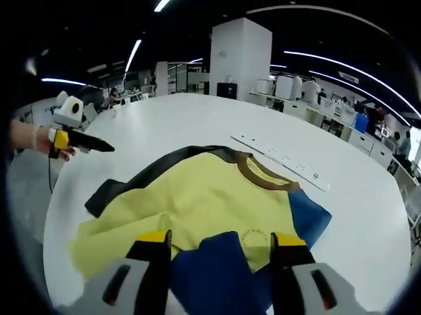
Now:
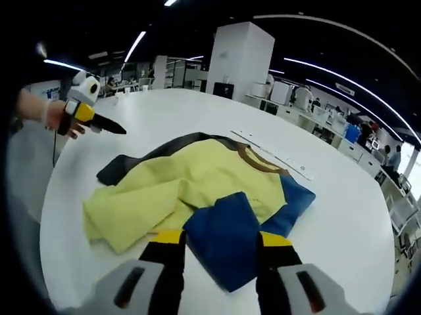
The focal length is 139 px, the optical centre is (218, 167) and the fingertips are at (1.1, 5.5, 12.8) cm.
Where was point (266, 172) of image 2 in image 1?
[271, 190]
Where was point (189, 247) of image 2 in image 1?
[173, 295]
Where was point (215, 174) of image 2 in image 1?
[207, 199]
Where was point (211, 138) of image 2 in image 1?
[205, 151]
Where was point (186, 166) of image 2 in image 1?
[169, 195]
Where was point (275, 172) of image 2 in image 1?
[283, 188]
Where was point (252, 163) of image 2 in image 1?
[254, 179]
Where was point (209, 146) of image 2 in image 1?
[202, 161]
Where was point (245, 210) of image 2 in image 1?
[235, 255]
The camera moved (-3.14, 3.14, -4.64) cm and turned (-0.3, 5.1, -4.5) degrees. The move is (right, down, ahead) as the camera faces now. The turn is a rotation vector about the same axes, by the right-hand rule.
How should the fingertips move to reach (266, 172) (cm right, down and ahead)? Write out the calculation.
Same point in image 1: (271, 190)
Lens distortion: small
Corrected for the turn = (271, 190) rotated by (0.3, -5.1, 4.5) degrees = (255, 192)
Parallax in y = 192 - 172 = 20 px
Pixels from centre = 192 - 167 = 25 px
Depth = (focal length * move down - pixels from centre * move ahead) / parallax = (139 * 3.14 - 25 * (-4.64)) / 20 = (436.46 - (-116)) / 20 = 552.46 / 20 = 27.6 cm
Right of the camera ≈ 10.0 cm
Down from the camera ≈ 1.1 cm
Offset = (right, down, depth) - fingertips = (10.0, 1.1, 27.6) - (1.1, 5.5, 12.8) = (8.9, -4.4, 14.8) cm
Between the fingers? no
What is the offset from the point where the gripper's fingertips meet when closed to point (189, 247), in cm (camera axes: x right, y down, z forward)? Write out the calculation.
Same point in image 1: (173, 295)
Lens distortion: too large to triangulate
Depth ≈ 13.5 cm
Right of the camera ≈ -3.3 cm
Down from the camera ≈ 9.1 cm
Offset = (right, down, depth) - fingertips = (-3.3, 9.1, 13.5) - (1.1, 5.5, 12.8) = (-4.4, 3.6, 0.7) cm
Between the fingers? no
